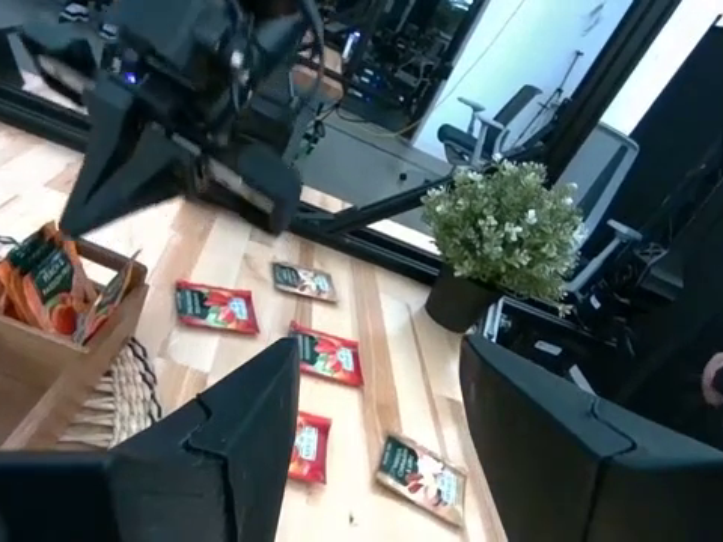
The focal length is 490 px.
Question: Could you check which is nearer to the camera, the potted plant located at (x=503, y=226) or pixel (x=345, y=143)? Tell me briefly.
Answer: The potted plant located at (x=503, y=226), it seems.

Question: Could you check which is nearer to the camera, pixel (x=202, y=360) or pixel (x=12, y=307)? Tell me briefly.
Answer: Pixel (x=12, y=307), it seems.

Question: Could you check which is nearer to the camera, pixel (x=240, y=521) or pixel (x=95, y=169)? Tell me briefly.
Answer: Pixel (x=240, y=521), it seems.

